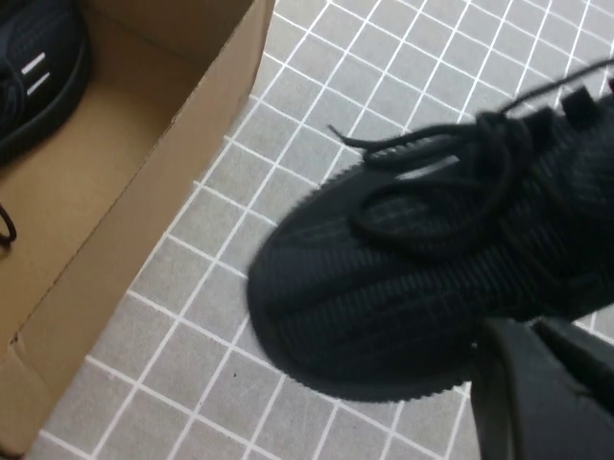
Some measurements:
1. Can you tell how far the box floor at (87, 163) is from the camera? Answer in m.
About 0.406m
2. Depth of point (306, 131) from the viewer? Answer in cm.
About 47.2cm
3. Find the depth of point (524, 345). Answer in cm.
About 9.7cm
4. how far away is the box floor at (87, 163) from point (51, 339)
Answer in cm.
About 17.4cm
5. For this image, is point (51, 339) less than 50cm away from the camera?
Yes
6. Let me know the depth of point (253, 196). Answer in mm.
About 433mm
